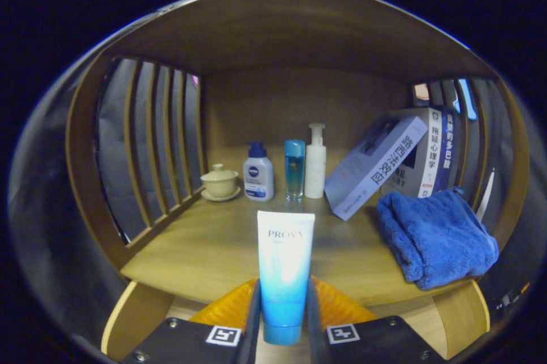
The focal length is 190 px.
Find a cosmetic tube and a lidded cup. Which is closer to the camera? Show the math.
Cosmetic tube: at (285, 270), depth ~ 12.6 cm
Lidded cup: at (219, 182), depth ~ 39.3 cm
Comparison: 12.6 < 39.3
Closer to the camera: cosmetic tube
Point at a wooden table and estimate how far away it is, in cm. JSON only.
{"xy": [201, 253], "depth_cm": 23.4}
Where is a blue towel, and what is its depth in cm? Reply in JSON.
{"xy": [437, 239], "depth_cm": 16.2}
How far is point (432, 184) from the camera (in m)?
0.266
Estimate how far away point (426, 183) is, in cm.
26.9
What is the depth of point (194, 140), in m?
0.422
